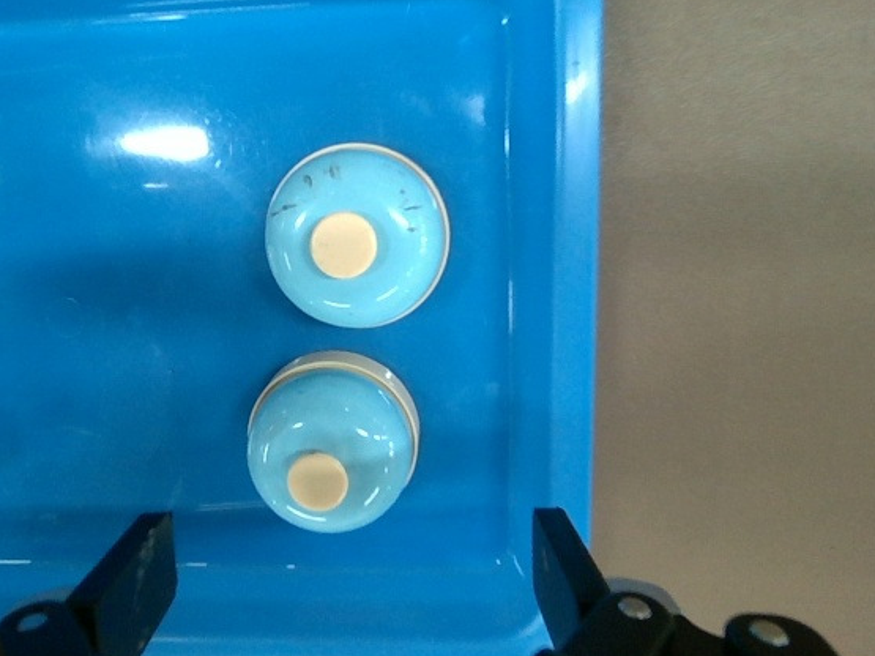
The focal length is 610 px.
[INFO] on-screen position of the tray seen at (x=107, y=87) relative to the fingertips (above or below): Above
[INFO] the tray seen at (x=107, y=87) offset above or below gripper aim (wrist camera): Up by 0.129 m
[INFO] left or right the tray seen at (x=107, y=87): Left
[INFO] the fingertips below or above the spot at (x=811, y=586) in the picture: Above
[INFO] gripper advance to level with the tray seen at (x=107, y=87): 0.072 m
